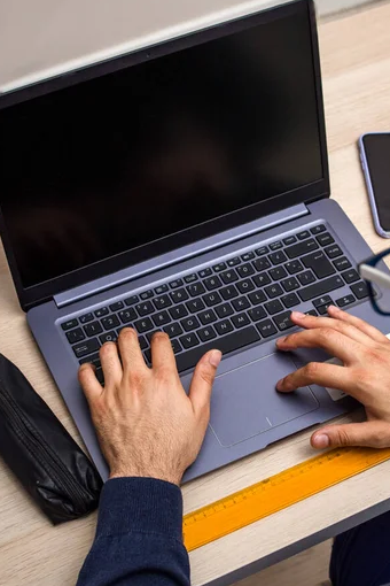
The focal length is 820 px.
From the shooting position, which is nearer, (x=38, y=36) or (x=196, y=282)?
(x=196, y=282)

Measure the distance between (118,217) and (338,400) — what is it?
381 millimetres

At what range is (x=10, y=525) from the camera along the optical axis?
970 mm

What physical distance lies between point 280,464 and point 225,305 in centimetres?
23

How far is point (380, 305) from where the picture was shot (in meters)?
1.10

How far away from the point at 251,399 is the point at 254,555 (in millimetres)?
195

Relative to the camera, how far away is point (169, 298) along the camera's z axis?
3.69 feet

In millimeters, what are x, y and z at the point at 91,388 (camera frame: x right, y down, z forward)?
(-130, 120, 1030)

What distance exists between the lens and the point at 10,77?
4.88ft

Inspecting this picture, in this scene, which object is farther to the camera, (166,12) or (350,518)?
(166,12)

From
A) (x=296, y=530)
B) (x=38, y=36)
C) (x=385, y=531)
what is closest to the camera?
(x=296, y=530)

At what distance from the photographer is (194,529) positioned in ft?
3.12

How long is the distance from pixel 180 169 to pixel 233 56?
163mm

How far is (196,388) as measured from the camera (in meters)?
1.02

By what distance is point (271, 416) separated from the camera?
1.02 m

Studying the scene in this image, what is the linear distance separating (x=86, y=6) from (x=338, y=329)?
0.78 metres

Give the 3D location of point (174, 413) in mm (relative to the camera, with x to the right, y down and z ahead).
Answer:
(-24, 145, 996)

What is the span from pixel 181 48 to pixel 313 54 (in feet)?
0.62

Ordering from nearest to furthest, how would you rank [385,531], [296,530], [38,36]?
[296,530], [385,531], [38,36]

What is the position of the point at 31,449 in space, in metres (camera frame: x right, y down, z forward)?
(-0.20, 0.19, 0.99)

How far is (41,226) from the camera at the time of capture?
1082mm

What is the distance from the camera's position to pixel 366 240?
3.92 feet
